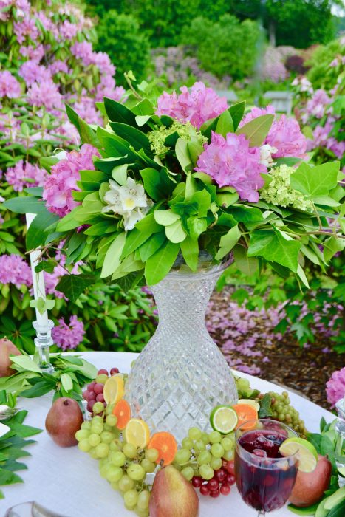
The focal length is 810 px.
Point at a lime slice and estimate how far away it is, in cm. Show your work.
Location: (301, 453)
Endpoints: (285, 440), (315, 464)
Size in the image = √((315 - 285)² + (464 - 440)²) = 38 px
True size ≈ 5.9 cm
Distance from the camera = focal length × true size / size in the image = 810 × 5.9 / 38 = 125.8 cm
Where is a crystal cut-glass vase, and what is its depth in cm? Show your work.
Location: (182, 357)
Endpoints: (177, 440), (201, 257)
Size in the image = √((201 - 177)² + (440 - 257)²) = 185 px
True size ≈ 31.6 cm
Distance from the camera = focal length × true size / size in the image = 810 × 31.6 / 185 = 138.4 cm
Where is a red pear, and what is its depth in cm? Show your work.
Location: (312, 484)
Endpoints: (295, 505), (329, 460)
Size in the image = √((329 - 295)² + (505 - 460)²) = 56 px
True size ≈ 8.9 cm
Distance from the camera = focal length × true size / size in the image = 810 × 8.9 / 56 = 128.7 cm
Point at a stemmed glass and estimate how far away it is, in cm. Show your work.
Location: (264, 464)
Endpoints: (261, 419), (264, 515)
Size in the image = √((264 - 261)² + (515 - 419)²) = 96 px
True size ≈ 14.0 cm
Distance from the camera = focal length × true size / size in the image = 810 × 14.0 / 96 = 118.1 cm
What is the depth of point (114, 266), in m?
1.21
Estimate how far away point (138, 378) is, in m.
1.41
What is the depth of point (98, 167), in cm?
123.0
